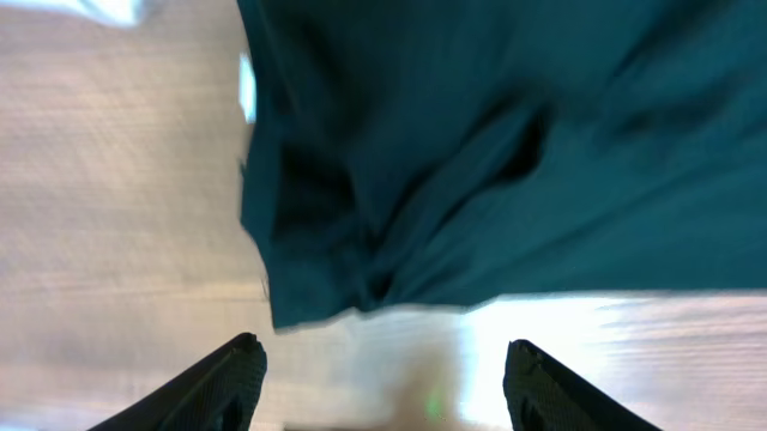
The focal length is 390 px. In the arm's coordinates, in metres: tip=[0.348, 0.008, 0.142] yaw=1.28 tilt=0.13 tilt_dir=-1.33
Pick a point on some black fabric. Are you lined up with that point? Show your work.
Black fabric: at (507, 145)
Where the gripper would land: (413, 148)
Error right in the image ≈ 0.051 m
Error up in the image ≈ 0.005 m
Image right, in the arm's axes = (cos(yaw), sin(yaw)) = (cos(1.28), sin(1.28)) = (0.287, 0.958)
Image up, in the arm's axes = (-sin(yaw), cos(yaw)) = (-0.958, 0.287)
Move = error right × image right + error up × image up = 0.051 × (0.287, 0.958) + 0.005 × (-0.958, 0.287) = (0.010, 0.050) m
Target = tip + move = (0.348, 0.008) + (0.010, 0.050) = (0.358, 0.058) m
Length of the move = √(0.010² + 0.050²) = 0.051 m
Lined up (within 0.02 m)? 0.051 ≥ 0.02, so no
